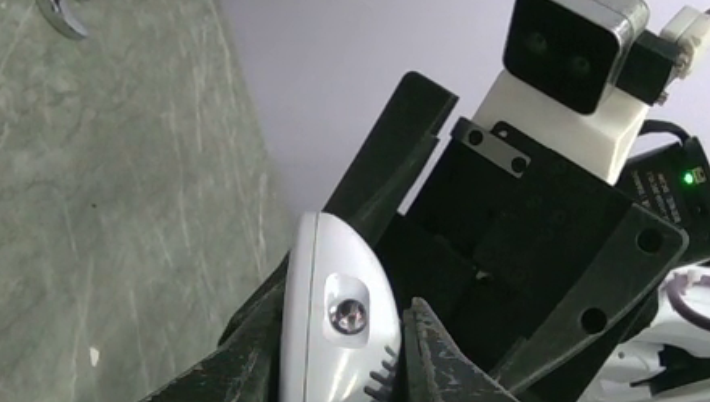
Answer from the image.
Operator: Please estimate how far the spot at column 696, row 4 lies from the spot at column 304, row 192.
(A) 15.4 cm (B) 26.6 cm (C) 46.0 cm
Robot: (C) 46.0 cm
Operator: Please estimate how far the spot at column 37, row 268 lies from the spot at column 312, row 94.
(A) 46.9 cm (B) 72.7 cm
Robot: (A) 46.9 cm
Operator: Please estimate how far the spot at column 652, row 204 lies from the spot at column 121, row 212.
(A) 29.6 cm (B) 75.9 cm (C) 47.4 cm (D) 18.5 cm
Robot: (A) 29.6 cm
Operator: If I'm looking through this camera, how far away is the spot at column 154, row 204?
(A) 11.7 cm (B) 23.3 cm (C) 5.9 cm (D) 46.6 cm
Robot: (D) 46.6 cm
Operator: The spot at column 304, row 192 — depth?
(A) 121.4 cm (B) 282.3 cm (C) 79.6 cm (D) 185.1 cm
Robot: (C) 79.6 cm
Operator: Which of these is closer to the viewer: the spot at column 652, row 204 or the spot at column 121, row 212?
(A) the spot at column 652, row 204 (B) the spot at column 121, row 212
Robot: (A) the spot at column 652, row 204
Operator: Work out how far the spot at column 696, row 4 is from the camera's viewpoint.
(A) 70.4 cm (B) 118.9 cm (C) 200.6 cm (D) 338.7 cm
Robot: (A) 70.4 cm
